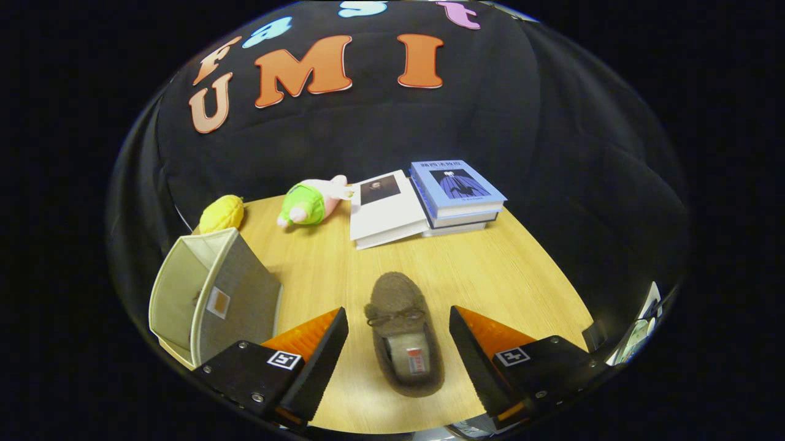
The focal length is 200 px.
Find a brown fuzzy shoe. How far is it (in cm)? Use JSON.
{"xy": [396, 310], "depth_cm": 23.3}
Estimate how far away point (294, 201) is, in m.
0.402
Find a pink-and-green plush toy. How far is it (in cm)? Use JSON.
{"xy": [311, 199], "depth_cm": 41.5}
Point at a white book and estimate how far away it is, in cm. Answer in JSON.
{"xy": [388, 219], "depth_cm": 41.6}
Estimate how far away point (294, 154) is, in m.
0.606
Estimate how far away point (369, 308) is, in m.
0.251
